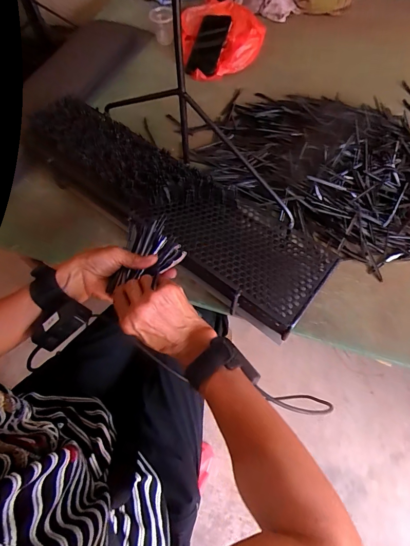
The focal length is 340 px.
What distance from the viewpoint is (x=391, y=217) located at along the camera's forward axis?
588 mm

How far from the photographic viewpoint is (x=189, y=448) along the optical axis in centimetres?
48.8

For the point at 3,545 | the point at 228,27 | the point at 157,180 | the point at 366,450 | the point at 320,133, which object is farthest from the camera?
the point at 366,450

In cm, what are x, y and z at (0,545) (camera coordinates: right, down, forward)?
(-10.1, 13.5, 16.7)

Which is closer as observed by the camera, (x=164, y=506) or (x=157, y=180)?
(x=164, y=506)

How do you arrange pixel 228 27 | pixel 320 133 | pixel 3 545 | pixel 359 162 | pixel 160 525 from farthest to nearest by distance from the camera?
pixel 228 27, pixel 320 133, pixel 359 162, pixel 160 525, pixel 3 545

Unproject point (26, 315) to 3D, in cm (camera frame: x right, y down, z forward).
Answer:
(-21.3, 5.1, 40.4)

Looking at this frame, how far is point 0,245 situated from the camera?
621 millimetres

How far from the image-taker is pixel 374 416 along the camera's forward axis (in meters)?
0.996

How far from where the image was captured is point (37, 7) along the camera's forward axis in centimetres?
117.7

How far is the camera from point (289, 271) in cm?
48.9

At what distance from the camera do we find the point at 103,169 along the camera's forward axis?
1.766 feet

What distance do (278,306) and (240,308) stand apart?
0.227 ft

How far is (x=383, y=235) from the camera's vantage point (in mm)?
595

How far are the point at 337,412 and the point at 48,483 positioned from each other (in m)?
0.953

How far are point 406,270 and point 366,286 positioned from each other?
78 millimetres

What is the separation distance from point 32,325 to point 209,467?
75.9cm

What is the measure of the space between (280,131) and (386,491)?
96.5cm

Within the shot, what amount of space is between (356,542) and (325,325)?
335 millimetres

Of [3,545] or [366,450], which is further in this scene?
[366,450]

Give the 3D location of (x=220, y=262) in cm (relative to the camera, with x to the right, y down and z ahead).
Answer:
(2.2, -1.5, 49.9)

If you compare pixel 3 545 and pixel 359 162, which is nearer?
pixel 3 545

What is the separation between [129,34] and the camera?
85.2 cm
